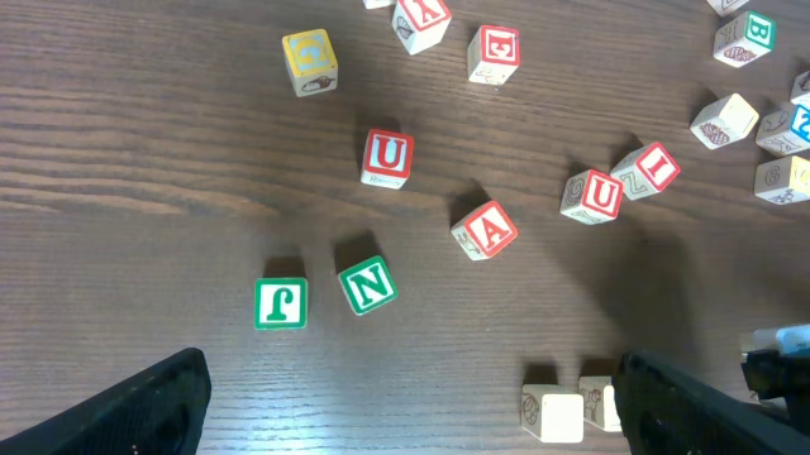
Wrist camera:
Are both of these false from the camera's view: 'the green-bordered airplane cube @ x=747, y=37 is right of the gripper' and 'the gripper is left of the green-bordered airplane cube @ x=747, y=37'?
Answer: no
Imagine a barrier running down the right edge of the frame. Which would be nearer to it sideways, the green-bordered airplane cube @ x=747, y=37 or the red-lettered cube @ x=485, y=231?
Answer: the green-bordered airplane cube
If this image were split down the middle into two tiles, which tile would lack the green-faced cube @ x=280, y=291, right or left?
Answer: right
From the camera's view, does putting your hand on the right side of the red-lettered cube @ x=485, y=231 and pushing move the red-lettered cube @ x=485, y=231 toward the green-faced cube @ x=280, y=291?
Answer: yes
